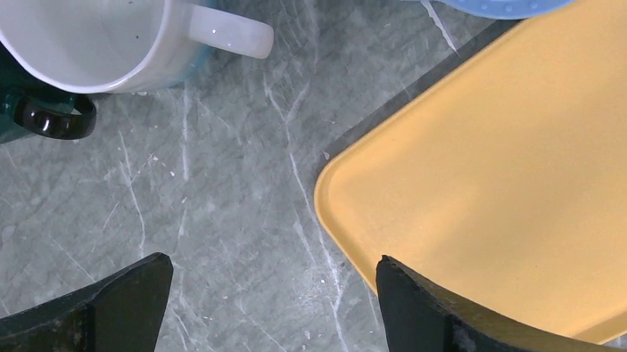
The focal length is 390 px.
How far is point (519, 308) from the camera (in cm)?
28.4
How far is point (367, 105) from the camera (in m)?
0.25
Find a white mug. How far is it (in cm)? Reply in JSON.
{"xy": [94, 46], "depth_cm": 22.6}
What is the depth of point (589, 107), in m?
0.23
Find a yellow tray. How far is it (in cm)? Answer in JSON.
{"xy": [499, 187], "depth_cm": 25.6}
